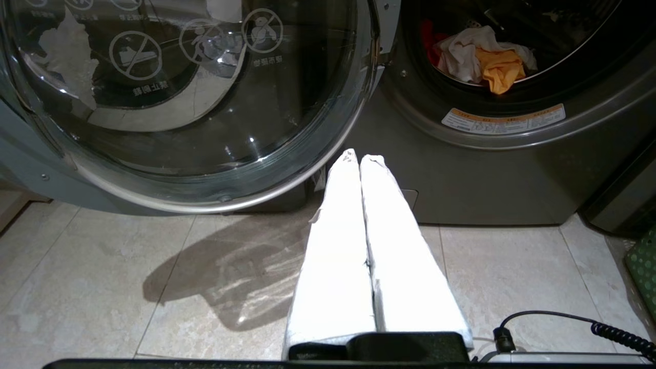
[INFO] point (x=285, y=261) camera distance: 82cm
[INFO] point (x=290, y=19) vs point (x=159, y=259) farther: Point (x=159, y=259)
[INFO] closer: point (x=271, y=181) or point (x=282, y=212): Point (x=271, y=181)
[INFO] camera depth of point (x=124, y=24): 34cm
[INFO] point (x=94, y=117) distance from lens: 38cm
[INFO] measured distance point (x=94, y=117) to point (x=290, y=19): 25cm
